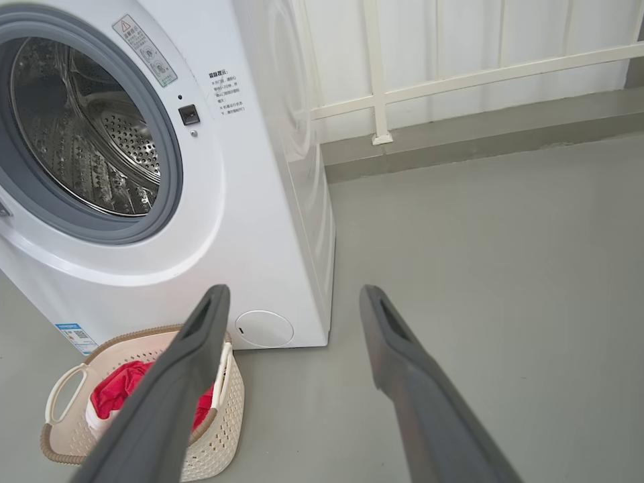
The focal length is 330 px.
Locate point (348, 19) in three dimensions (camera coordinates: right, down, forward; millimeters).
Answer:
(87, -775, 1220)

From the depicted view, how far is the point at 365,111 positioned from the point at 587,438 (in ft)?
4.052

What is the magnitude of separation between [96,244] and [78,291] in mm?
129

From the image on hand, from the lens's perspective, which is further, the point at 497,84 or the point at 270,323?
the point at 497,84

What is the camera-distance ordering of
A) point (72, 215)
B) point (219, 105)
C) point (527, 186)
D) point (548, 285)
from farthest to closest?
point (527, 186) > point (548, 285) > point (72, 215) > point (219, 105)

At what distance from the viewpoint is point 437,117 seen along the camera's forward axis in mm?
1436

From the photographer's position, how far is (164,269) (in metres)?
0.570

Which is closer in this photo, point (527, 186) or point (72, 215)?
point (72, 215)

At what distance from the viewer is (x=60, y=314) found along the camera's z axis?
650 millimetres

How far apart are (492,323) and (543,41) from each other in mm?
1094

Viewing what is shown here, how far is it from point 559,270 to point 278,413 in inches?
25.65

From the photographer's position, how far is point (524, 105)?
1.389m

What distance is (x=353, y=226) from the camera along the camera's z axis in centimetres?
104.2

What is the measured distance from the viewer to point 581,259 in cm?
75.5

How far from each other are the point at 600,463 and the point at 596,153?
101.4 centimetres

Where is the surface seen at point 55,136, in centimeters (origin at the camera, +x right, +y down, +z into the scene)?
(-61.9, -24.8, 71.2)

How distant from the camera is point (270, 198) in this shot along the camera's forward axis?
46.5 cm

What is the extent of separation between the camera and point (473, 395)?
1.781 ft

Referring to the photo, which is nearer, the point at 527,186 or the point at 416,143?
the point at 527,186

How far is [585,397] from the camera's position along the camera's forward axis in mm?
514

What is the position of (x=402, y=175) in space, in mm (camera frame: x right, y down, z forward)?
(286, -240, 1270)

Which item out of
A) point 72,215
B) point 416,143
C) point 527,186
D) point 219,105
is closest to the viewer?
point 219,105

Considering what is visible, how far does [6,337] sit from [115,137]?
75.3 cm
